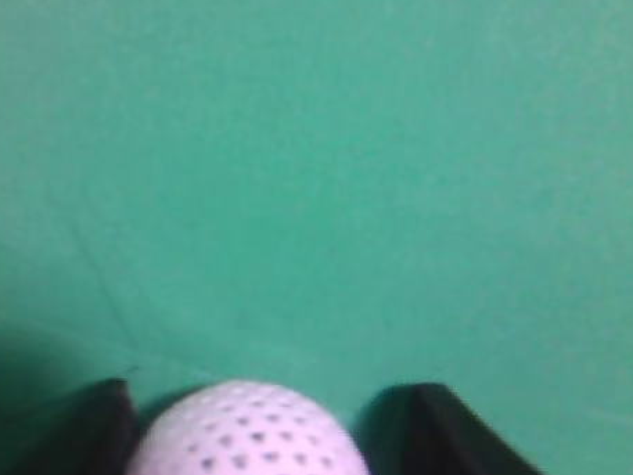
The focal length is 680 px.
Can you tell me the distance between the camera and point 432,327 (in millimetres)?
122

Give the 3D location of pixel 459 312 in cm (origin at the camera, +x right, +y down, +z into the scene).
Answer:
(2.5, 1.3, 12.1)

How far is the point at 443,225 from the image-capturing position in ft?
0.392

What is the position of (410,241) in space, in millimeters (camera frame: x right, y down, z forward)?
(16, 1, 120)

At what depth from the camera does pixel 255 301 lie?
4.74 inches

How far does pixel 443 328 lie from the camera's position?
0.122 metres

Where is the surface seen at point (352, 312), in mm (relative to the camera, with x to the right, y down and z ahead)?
(6, 13, 121)

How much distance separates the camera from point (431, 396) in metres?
0.108

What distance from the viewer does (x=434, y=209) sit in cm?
11.9

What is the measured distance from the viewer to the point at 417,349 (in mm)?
122

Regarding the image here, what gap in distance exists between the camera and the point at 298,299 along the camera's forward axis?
0.120 meters

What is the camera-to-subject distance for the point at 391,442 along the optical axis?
4.89 inches
